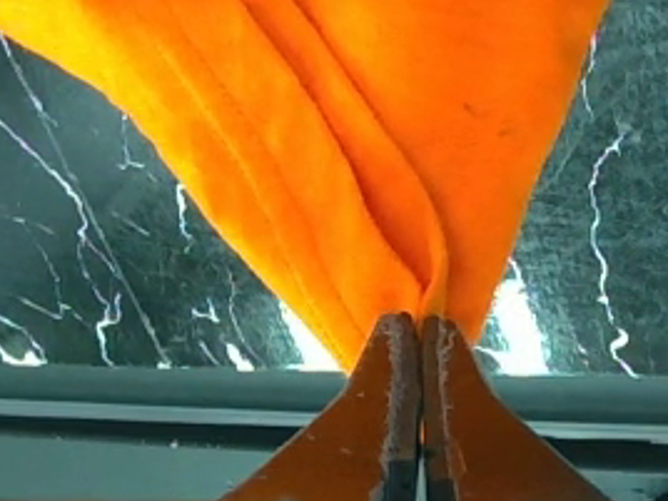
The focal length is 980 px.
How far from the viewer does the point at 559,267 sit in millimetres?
287

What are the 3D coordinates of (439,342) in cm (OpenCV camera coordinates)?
(1.4, 1.2, 13.1)

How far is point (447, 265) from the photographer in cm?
18.5

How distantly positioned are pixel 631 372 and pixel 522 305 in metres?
0.041

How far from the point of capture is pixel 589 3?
20.2 cm

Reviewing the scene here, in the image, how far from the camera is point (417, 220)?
0.616 ft

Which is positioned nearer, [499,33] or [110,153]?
[499,33]

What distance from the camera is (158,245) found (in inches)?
13.56

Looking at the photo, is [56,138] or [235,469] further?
[235,469]

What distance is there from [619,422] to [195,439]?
0.583 ft

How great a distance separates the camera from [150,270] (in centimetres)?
35.4

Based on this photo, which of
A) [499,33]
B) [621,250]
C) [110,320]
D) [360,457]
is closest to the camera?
[360,457]

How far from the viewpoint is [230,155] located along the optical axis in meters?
0.213

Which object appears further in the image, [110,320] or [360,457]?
[110,320]

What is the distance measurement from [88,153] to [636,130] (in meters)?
0.178

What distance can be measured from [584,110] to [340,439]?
17.6 cm

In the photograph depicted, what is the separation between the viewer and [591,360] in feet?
1.001

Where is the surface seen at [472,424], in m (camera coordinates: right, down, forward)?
(0.014, 0.018, 0.100)

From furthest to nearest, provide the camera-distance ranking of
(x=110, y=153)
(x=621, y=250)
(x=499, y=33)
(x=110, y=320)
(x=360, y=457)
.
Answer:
(x=110, y=320) → (x=110, y=153) → (x=621, y=250) → (x=499, y=33) → (x=360, y=457)

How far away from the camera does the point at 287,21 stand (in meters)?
0.213

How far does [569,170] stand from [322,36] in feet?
0.294

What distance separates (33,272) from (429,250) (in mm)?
233

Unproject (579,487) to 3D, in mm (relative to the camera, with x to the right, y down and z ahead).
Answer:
(21, 20, 83)
